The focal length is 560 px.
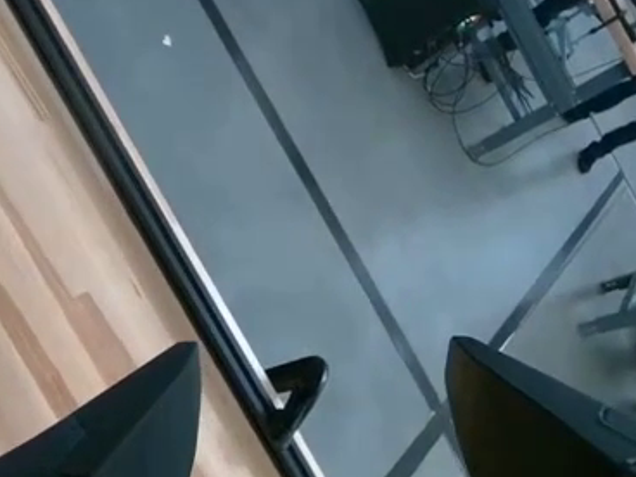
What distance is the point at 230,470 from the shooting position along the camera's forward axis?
462 millimetres

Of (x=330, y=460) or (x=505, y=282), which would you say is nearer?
(x=330, y=460)

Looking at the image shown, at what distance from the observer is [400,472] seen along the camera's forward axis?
1815mm

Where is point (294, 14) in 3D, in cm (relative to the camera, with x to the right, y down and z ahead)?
(-10.3, -93.1, 238.0)

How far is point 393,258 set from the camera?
2226mm

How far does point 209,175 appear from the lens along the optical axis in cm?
173.0

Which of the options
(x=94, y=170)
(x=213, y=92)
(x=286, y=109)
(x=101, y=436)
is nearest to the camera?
(x=101, y=436)

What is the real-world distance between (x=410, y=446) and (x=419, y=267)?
73.0 cm

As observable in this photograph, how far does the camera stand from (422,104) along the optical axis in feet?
9.342

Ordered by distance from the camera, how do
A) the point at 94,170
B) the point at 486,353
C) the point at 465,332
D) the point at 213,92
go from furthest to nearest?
the point at 465,332 → the point at 213,92 → the point at 94,170 → the point at 486,353

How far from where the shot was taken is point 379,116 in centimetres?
253.6

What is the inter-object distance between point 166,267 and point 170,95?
4.513 ft

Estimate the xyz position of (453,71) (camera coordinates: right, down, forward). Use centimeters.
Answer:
(68.3, -84.7, 296.6)

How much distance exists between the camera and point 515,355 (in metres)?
2.580

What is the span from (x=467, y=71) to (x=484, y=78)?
0.129 metres

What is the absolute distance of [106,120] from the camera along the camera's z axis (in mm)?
486

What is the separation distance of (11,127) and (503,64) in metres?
2.916

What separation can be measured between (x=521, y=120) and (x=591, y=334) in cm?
126.2

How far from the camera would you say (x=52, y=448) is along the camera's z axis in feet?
0.198

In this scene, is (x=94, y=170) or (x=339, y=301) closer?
(x=94, y=170)

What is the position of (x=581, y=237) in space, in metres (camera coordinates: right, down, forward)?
(1.612, -0.001, 3.594)

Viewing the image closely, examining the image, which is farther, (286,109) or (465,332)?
(465,332)

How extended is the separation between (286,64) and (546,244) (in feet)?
6.104
